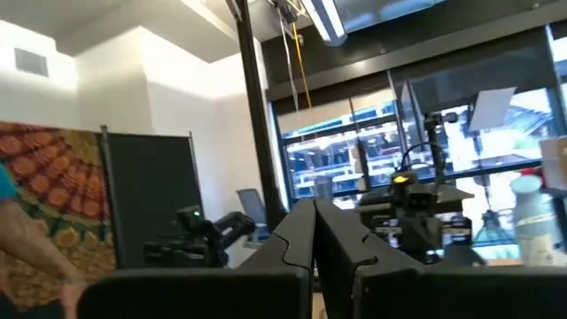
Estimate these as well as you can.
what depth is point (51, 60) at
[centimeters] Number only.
299.5

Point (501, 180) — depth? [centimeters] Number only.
312.5

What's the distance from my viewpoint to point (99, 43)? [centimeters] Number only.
318.2

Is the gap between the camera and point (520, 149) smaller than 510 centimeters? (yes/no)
Yes

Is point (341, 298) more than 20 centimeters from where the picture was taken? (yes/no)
No

